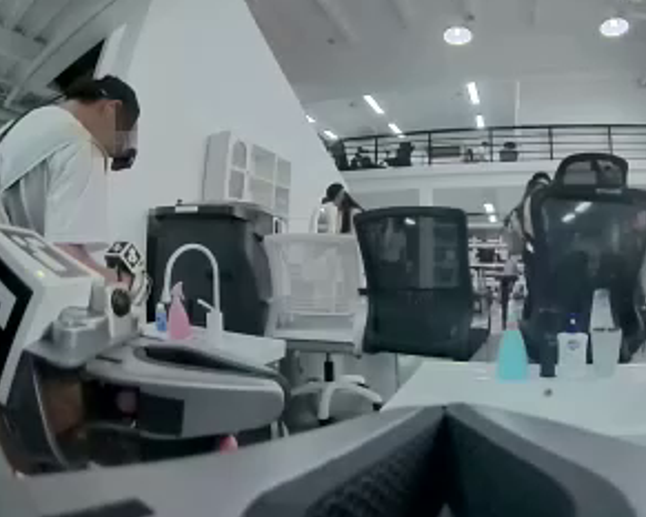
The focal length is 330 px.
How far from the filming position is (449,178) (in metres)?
5.860

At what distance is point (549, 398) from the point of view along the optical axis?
608 millimetres

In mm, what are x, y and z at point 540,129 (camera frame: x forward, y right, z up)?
(4998, 3843, 2427)

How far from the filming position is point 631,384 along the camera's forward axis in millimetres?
551

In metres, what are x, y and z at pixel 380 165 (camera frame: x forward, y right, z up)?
(6.544, 1.083, 1.864)

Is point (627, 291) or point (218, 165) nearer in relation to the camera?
point (627, 291)

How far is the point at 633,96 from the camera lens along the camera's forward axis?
13.118ft

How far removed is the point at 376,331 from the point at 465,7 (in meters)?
5.662

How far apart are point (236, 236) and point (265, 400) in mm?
1569

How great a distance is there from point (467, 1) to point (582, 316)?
18.344 ft

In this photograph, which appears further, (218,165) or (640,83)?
(640,83)

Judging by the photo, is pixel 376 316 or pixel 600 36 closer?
pixel 376 316

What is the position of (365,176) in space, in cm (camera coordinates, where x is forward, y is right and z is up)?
(656.7, 78.0, 162.2)

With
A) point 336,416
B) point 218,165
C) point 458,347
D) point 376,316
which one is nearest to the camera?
point 458,347

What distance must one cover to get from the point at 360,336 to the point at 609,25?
6055 millimetres

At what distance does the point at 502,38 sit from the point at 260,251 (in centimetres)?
591.0

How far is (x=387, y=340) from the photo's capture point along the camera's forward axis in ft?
4.554

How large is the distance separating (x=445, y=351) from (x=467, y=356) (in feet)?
0.289

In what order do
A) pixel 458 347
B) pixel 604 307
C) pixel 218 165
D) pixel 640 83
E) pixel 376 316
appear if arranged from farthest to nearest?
pixel 640 83, pixel 218 165, pixel 376 316, pixel 458 347, pixel 604 307

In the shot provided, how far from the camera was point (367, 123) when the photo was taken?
21.445 ft

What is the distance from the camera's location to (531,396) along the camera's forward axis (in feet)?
2.079

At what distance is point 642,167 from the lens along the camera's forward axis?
391.7 centimetres

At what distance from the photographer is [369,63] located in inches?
225.78
